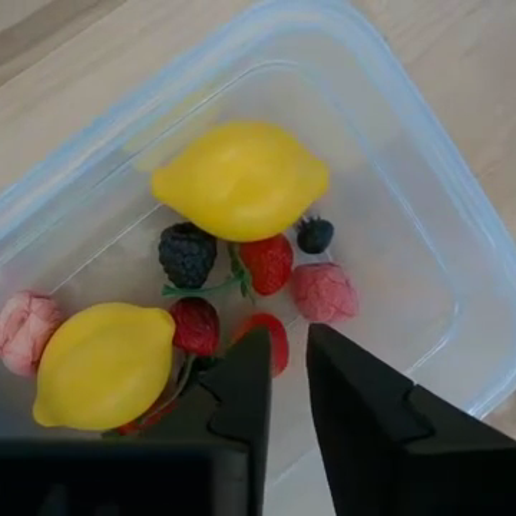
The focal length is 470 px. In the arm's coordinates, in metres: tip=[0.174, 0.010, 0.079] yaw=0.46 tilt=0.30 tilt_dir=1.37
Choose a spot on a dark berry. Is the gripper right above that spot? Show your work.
Dark berry: pixel (187, 244)
Spot straight below the gripper: (219, 286)
Error right in the image ≈ -0.014 m
Error up in the image ≈ 0.018 m
Image right, in the arm's axes = (cos(yaw), sin(yaw)) = (cos(0.46), sin(0.46)) = (0.896, 0.444)
Image up, in the arm's axes = (-sin(yaw), cos(yaw)) = (-0.444, 0.896)
Move = error right · image right + error up · image up = -0.014 · (0.896, 0.444) + 0.018 · (-0.444, 0.896) = (-0.021, 0.010) m
Goal = tip + move = (0.174, 0.010) + (-0.021, 0.010) = (0.153, 0.020) m
Distance to move = √((-0.021)² + 0.010²) = 0.023 m
Lined up (within 0.02 m)? 0.023 ≥ 0.02, so no
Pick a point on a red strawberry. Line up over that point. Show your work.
Red strawberry: pixel (195, 338)
Spot straight below the gripper: (219, 286)
Error right in the image ≈ -0.011 m
Error up in the image ≈ -0.018 m
Image right, in the arm's axes = (cos(yaw), sin(yaw)) = (cos(0.46), sin(0.46)) = (0.896, 0.444)
Image up, in the arm's axes = (-sin(yaw), cos(yaw)) = (-0.444, 0.896)
Move = error right · image right + error up · image up = -0.011 · (0.896, 0.444) + (-0.018) · (-0.444, 0.896) = (-0.002, -0.021) m
Goal = tip + move = (0.174, 0.010) + (-0.002, -0.021) = (0.172, -0.011) m
Distance to move = √((-0.002)² + (-0.021)²) = 0.021 m
Lined up before the move (within 0.02 m)? 0.021 ≥ 0.02, so no
